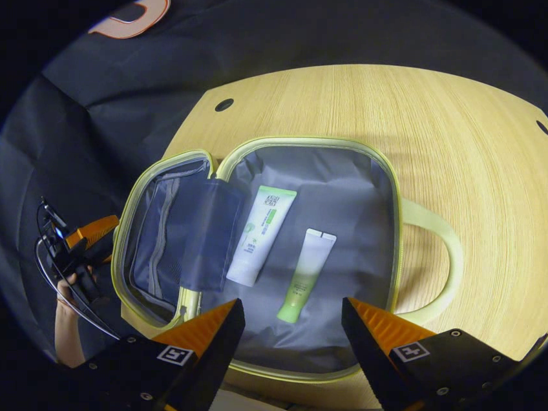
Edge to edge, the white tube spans 4.2 cm.
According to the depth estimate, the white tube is 25.7 cm from the camera.
